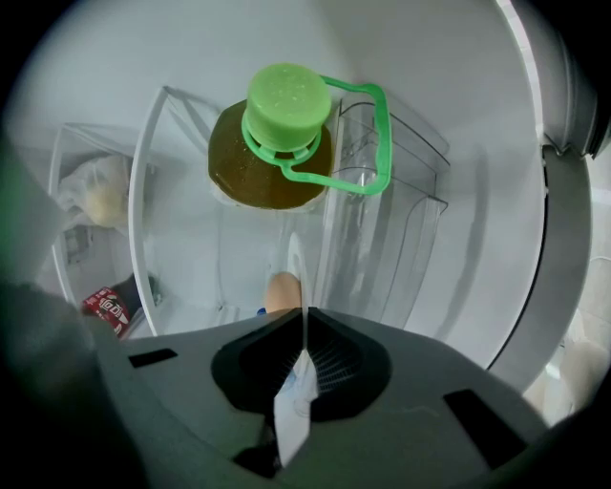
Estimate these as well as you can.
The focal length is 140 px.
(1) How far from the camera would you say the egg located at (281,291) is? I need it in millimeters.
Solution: Roughly 144 mm from the viewpoint.
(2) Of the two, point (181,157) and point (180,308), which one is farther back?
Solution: That would be point (180,308).
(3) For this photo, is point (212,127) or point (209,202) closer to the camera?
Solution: Point (212,127), I think.
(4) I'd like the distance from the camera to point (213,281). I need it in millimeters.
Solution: About 373 mm from the camera.
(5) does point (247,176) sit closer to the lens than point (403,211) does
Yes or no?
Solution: yes
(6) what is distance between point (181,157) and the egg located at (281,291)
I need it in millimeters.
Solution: It comes to 357 mm.
